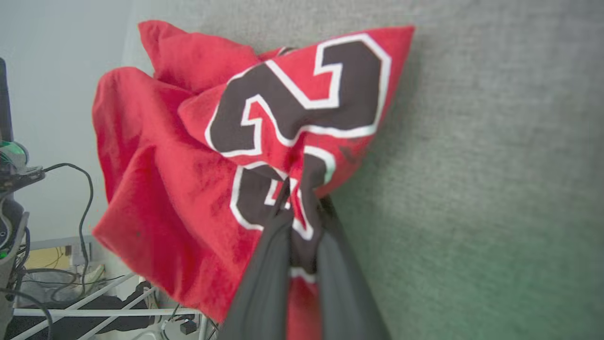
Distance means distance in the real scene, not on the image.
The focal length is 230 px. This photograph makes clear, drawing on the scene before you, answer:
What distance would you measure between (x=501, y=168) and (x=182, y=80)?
180 millimetres

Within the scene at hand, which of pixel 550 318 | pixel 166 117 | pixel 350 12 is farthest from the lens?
pixel 166 117

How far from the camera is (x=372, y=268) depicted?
0.110 meters

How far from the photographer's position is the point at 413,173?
0.310 feet

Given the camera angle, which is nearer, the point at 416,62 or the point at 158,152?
the point at 416,62

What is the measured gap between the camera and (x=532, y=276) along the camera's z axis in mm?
73

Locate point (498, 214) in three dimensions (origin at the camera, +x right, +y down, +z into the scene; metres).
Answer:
(0.068, 0.016, 0.078)

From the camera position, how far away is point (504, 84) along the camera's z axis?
7.5 centimetres

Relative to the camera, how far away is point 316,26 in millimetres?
123

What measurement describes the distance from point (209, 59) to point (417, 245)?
15.3cm

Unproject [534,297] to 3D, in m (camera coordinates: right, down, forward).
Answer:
(0.078, 0.044, 0.072)

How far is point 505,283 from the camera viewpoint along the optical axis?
7.8cm

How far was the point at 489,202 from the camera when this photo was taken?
7.9cm

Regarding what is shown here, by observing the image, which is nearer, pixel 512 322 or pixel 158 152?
pixel 512 322

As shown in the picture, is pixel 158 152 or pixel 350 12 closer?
pixel 350 12

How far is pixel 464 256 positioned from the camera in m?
0.085

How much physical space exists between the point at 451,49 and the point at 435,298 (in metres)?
0.098

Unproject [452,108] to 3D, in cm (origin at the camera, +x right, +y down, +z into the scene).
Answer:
(5.6, -2.2, 8.4)

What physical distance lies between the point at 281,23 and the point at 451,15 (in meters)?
0.093

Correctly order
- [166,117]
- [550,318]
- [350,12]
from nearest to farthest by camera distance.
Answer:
1. [550,318]
2. [350,12]
3. [166,117]

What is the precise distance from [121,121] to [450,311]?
0.709 ft

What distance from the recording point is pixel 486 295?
81mm
